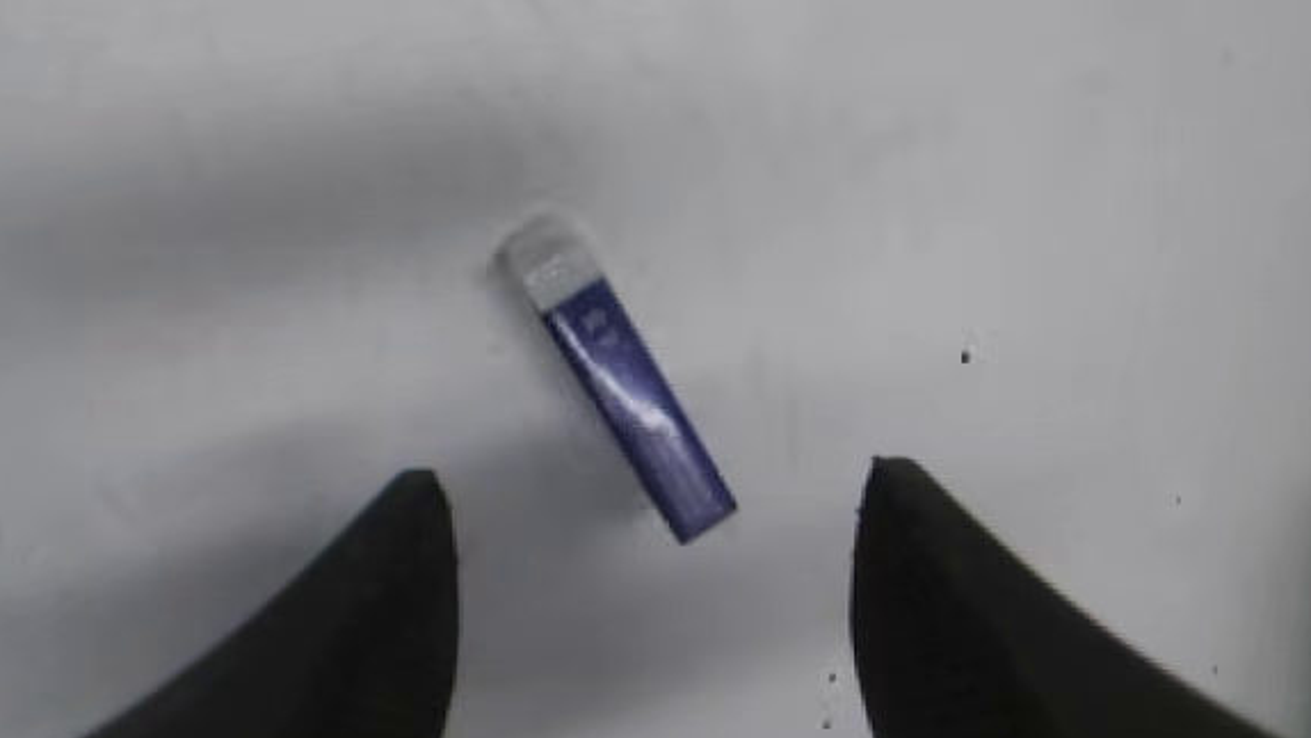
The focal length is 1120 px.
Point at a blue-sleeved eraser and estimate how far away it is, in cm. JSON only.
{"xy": [617, 382], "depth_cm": 16.2}
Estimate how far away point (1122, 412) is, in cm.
20.7
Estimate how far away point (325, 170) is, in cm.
15.7
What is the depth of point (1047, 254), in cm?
19.4
